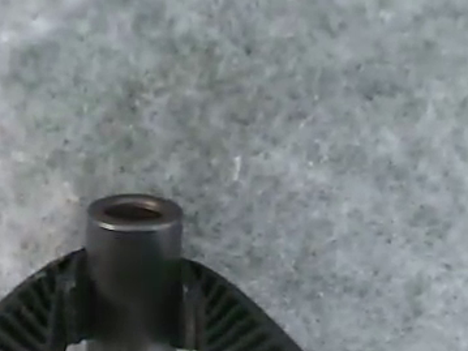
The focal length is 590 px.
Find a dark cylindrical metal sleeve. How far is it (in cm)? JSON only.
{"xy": [133, 230], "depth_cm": 10.5}
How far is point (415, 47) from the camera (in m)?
0.12
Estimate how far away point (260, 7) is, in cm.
11.5
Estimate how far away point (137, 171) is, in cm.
12.3
